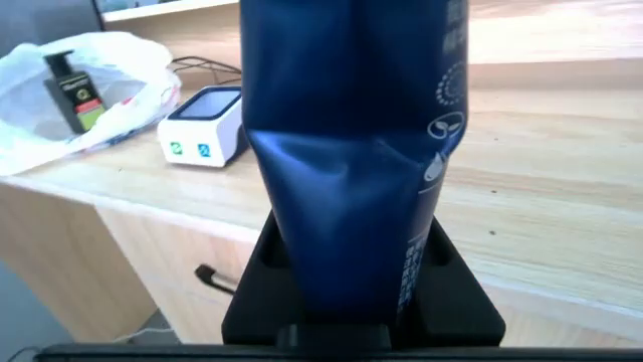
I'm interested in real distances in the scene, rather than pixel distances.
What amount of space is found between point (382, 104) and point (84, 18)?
0.951m

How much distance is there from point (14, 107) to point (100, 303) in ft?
2.882

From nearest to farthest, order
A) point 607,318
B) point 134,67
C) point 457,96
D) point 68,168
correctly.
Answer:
point 457,96
point 607,318
point 68,168
point 134,67

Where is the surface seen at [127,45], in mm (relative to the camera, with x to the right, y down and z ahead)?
(-355, -244, 595)

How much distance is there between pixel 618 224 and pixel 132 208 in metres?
0.431

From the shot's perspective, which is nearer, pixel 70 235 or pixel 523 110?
pixel 523 110

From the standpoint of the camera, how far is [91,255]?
3.692 feet

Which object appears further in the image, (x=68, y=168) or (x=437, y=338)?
(x=68, y=168)

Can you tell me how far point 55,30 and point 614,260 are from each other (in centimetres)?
104.1

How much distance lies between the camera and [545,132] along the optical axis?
33.8 centimetres

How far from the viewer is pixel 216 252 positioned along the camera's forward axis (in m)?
0.315

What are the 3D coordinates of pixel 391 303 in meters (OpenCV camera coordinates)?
(0.014, 0.025, 0.067)

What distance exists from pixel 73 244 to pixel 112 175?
2.853 feet

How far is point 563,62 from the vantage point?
48.9 cm

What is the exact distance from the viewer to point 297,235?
0.061 m

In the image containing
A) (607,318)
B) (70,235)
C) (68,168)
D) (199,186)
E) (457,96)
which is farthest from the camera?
(70,235)

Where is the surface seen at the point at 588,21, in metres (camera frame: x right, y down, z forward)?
(0.378, -0.224, 0.465)

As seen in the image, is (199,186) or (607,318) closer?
(607,318)

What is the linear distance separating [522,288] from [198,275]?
303 mm

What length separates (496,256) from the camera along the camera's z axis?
0.223m

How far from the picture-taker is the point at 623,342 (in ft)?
0.626

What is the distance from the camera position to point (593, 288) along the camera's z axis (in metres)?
0.194

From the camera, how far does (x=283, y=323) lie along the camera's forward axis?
0.067 meters
